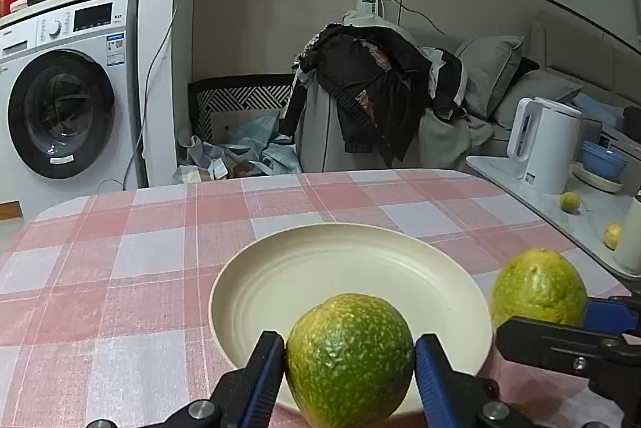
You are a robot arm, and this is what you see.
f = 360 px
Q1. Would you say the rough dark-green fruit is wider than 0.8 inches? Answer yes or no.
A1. yes

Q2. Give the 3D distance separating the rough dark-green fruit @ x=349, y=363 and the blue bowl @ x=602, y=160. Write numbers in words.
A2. forty-six inches

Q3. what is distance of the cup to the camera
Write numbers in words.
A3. nineteen inches

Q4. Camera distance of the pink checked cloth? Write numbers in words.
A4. ten inches

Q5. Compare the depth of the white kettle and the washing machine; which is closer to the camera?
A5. the white kettle

